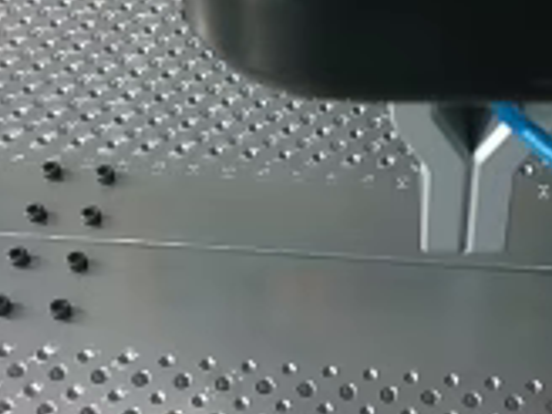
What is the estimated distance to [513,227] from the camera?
21.57 inches

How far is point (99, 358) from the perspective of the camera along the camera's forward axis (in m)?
0.516

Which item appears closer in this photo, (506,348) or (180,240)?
(506,348)

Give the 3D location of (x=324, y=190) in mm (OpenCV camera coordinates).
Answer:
(27, -9, 574)

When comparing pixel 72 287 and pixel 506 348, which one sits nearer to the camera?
pixel 506 348

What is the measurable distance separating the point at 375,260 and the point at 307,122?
109 millimetres

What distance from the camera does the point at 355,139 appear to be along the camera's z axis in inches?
23.46

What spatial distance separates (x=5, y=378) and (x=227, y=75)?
0.228m

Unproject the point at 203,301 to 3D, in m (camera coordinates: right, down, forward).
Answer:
(-0.037, 0.048, 0.532)

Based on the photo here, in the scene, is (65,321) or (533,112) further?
(533,112)

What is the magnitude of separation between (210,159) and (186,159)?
0.044 feet

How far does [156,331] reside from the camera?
0.523 m

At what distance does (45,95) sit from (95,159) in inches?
2.55

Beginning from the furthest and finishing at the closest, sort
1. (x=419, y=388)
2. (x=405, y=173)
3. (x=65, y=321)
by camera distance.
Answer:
(x=405, y=173)
(x=65, y=321)
(x=419, y=388)

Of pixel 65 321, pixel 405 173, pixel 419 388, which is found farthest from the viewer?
pixel 405 173

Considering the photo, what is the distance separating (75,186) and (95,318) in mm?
90

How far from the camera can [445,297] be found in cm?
52.3

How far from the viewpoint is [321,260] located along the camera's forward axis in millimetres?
543

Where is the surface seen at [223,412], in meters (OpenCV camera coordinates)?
(-0.024, 0.097, 0.492)

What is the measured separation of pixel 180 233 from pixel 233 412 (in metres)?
0.113

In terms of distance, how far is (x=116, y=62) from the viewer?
0.649m

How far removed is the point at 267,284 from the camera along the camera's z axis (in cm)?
53.6

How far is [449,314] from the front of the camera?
0.516 m
